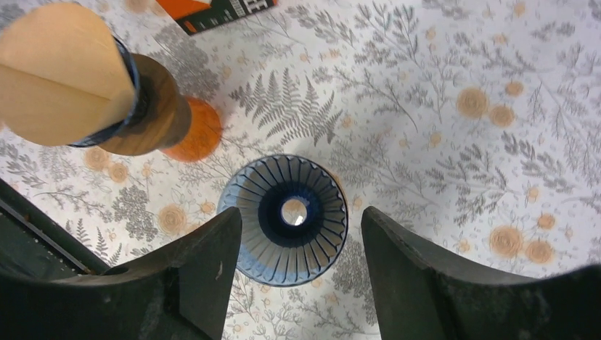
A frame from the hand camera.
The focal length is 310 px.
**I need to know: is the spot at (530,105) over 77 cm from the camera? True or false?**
false

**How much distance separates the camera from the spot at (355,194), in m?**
0.416

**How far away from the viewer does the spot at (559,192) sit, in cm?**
38.9

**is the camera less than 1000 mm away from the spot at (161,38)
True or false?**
true

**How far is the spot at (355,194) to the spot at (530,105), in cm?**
25.2

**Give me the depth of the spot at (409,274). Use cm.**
8.2

